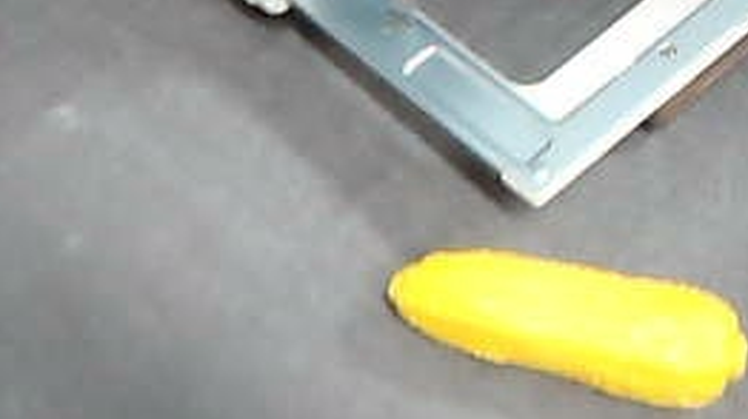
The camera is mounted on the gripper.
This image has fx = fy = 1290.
> Is the corn small enough across to fit a 6.1 centimetres opening? True or false?
True
> How far does the corn lie from the point of view of this shot?
46.0 centimetres
> Quick question, how long is the corn?
13.5 centimetres
